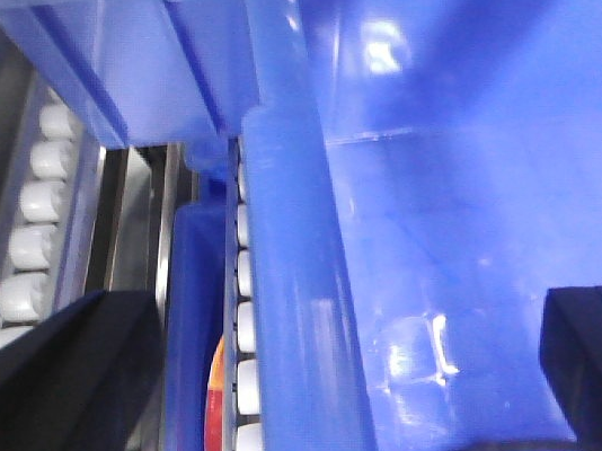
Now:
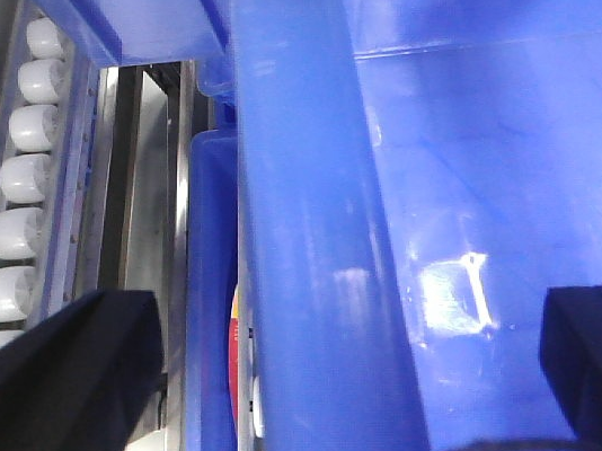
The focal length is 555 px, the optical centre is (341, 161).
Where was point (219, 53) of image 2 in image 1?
[213, 136]
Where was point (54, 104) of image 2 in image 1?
[63, 180]
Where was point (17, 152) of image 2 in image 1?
[26, 224]
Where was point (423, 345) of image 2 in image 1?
[387, 391]
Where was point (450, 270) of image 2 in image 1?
[411, 324]
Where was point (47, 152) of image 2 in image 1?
[54, 224]
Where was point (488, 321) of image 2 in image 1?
[444, 370]
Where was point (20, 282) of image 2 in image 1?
hidden
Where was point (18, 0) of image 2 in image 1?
[30, 86]
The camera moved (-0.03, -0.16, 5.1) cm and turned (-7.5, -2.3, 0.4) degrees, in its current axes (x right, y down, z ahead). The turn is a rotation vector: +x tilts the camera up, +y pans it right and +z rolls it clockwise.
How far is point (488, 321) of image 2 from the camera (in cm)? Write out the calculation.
In image 1: (444, 370)
Lens distortion: small
Corrected for the turn = (444, 370) rotated by (7.5, 2.3, -0.4) degrees = (464, 291)
Disparity in y = 291 − 321 = -30 px
Pixels from centre = 291 − 161 = 130 px
Depth = (focal length × move down − pixels from centre × move ahead) ÷ disparity = (555 × (-0.16) − 130 × 5.1) ÷ (-30) = (-88.8 − 663) ÷ (-30) = -751.8 ÷ (-30) = 25.1 cm
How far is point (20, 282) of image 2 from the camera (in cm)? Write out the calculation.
In image 1: hidden, so can't triangulate
Estimated depth ≈ 32.7 cm
